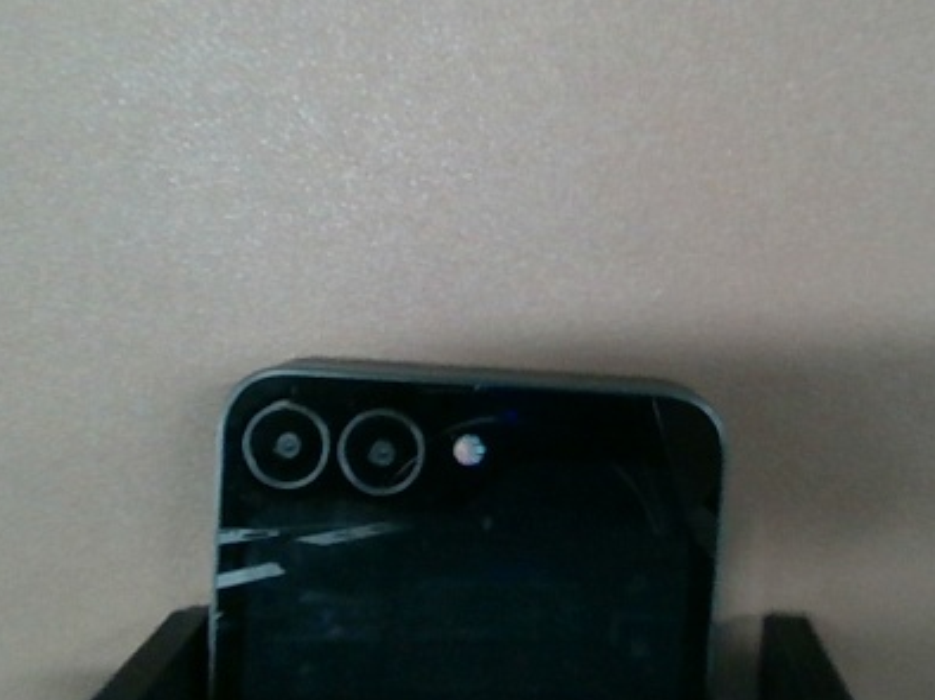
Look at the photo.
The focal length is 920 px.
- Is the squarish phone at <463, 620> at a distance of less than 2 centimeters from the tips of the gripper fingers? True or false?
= false
